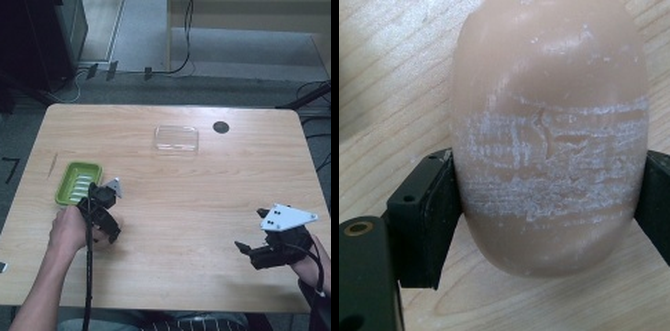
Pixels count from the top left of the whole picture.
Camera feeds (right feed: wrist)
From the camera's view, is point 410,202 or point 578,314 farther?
point 578,314

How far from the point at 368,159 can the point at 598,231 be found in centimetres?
8.2

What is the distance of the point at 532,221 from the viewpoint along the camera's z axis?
0.078 metres

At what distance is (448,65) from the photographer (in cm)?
9.8

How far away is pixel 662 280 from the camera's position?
0.416ft

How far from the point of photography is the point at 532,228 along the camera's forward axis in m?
0.078

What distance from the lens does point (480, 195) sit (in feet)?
0.257

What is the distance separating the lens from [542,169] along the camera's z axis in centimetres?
7.3

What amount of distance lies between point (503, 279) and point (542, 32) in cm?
9.9

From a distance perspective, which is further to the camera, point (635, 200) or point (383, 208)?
point (383, 208)

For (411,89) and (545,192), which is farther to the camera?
(411,89)

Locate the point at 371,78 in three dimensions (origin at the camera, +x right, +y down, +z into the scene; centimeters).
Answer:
(-4.3, -2.9, 9.9)

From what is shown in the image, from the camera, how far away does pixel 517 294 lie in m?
0.129

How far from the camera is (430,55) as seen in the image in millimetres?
97

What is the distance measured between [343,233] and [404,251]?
0.014 m

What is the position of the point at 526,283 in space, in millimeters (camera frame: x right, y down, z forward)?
(9, 50, 127)

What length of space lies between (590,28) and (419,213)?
0.183ft

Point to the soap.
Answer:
[549, 130]
